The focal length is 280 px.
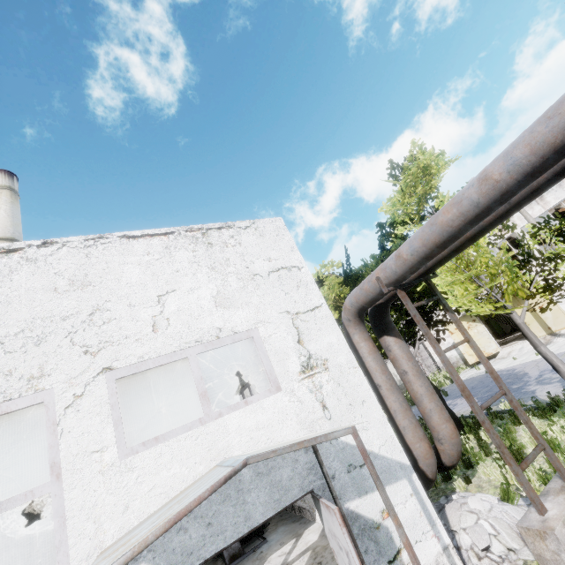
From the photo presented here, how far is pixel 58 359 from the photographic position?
439 centimetres

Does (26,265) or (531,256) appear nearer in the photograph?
(26,265)

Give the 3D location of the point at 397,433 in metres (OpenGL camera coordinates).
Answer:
(2.61, -3.41, -6.40)

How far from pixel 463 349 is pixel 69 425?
2846 centimetres

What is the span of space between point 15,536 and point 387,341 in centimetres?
2209

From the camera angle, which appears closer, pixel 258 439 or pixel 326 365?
pixel 258 439

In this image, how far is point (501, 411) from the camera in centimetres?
1117

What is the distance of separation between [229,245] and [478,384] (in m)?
19.2

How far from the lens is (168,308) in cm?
538

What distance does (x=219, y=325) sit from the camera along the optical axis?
5.54 metres

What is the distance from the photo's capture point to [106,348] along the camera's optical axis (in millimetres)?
4691

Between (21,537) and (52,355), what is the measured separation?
19.4m

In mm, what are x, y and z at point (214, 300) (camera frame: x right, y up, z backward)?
(-1399, -370, -5777)

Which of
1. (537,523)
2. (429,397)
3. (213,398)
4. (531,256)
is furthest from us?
(213,398)

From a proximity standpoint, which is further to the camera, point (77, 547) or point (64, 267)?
point (64, 267)

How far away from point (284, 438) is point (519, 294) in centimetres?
739

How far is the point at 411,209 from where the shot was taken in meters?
10.3

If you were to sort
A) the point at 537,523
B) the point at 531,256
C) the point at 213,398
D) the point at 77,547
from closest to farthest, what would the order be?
the point at 77,547
the point at 537,523
the point at 531,256
the point at 213,398

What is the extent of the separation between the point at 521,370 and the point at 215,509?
19470 millimetres

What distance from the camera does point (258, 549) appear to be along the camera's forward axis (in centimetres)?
913

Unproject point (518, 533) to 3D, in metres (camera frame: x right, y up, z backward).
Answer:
(4.19, -4.45, -5.01)

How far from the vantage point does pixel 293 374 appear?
5.52 meters

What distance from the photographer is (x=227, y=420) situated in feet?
15.5
